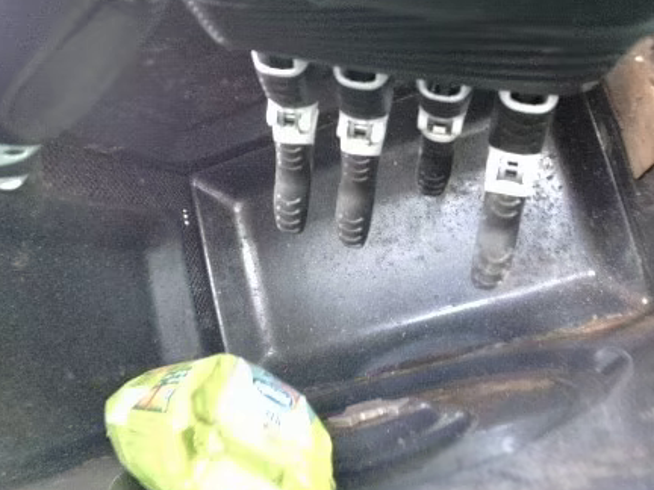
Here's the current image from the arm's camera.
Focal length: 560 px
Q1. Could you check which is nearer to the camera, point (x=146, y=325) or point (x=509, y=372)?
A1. Point (x=509, y=372), by the look of it.

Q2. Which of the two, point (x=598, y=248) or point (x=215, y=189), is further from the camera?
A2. Probably point (x=215, y=189).

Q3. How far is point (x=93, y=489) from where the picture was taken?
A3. 8.2 inches, roughly.

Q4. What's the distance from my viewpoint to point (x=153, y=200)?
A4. I'd say 15.5 inches.

